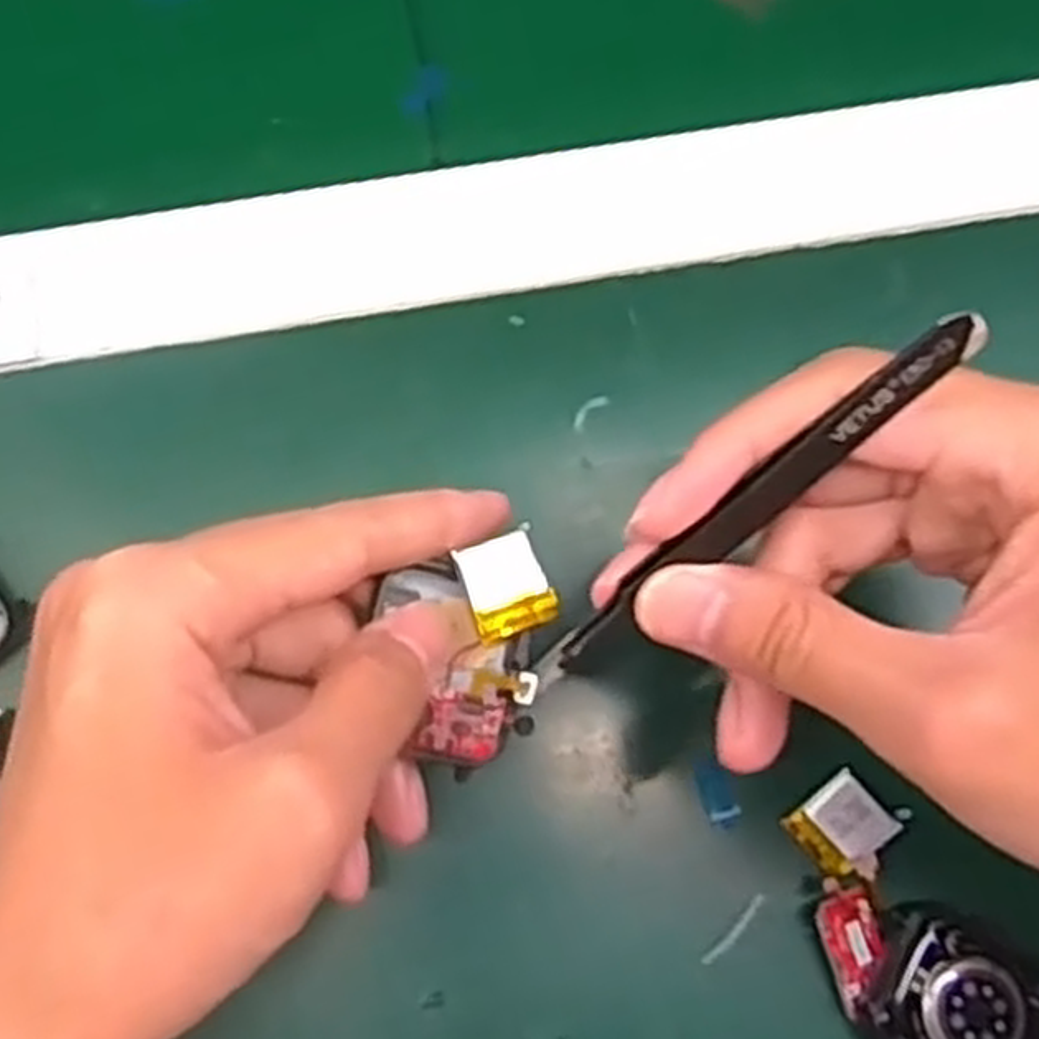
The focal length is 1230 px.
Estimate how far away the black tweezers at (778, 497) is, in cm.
24.8
